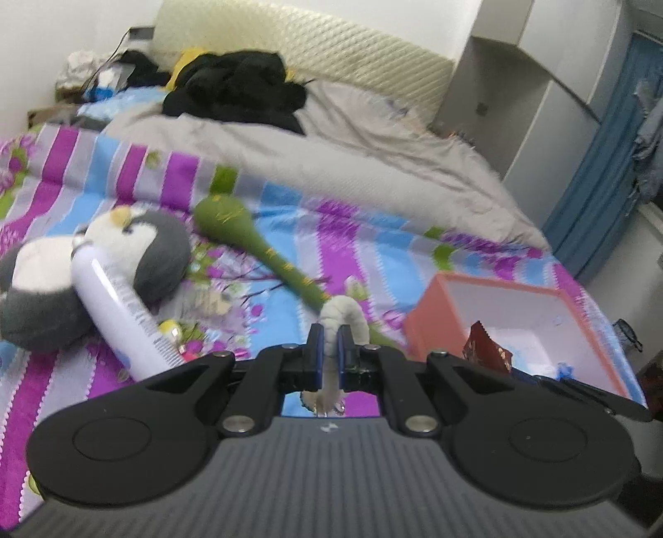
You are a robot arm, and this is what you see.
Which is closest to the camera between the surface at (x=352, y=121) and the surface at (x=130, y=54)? The surface at (x=352, y=121).
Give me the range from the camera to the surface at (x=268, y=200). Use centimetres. 61.6 cm.
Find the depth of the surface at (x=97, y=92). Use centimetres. 107.8 cm.
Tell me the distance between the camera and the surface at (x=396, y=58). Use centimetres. 161.9 cm.
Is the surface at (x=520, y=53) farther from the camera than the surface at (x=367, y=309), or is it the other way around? The surface at (x=520, y=53).
